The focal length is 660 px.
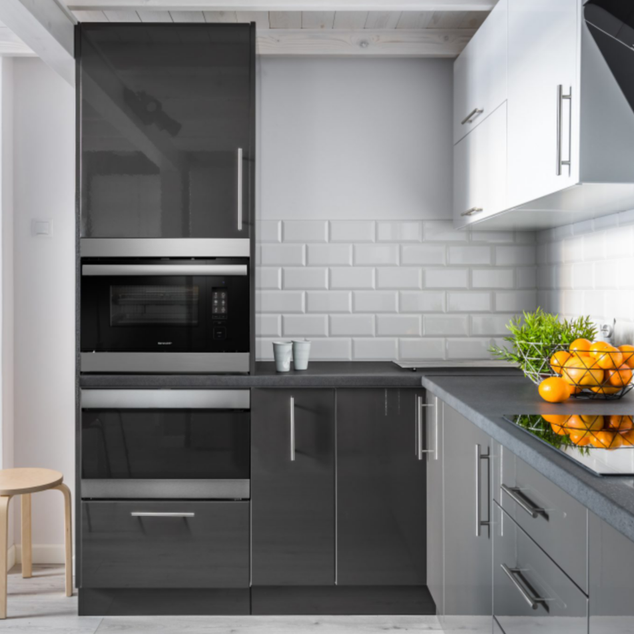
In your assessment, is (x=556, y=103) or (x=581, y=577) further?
(x=556, y=103)

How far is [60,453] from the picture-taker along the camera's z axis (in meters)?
3.16

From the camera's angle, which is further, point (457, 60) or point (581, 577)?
point (457, 60)

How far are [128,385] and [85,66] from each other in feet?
4.16

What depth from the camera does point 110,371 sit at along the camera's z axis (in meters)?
2.65

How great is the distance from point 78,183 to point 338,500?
1.62 m

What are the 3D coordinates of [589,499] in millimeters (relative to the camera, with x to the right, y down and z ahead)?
(452, 302, 1102)

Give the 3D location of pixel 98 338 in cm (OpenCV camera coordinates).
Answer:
(-87, 9, 265)

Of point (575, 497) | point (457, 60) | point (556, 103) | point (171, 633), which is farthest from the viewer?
point (457, 60)

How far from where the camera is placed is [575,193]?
191 centimetres

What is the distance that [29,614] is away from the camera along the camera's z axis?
8.63ft

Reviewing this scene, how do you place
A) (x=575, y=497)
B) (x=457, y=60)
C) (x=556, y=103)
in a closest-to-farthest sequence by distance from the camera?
(x=575, y=497) < (x=556, y=103) < (x=457, y=60)

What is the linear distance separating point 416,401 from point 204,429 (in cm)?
84

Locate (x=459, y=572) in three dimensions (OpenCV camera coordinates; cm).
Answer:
(45, 81, 211)

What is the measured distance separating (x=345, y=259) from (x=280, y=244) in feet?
1.05

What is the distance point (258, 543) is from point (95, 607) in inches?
27.5

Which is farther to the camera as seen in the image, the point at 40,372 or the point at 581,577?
the point at 40,372

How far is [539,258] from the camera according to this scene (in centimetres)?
313

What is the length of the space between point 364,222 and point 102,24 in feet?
4.57

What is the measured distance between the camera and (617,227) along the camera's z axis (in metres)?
2.37

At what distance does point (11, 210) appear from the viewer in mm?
3117

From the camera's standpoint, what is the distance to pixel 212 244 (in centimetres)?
264

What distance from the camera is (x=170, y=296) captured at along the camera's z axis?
265cm
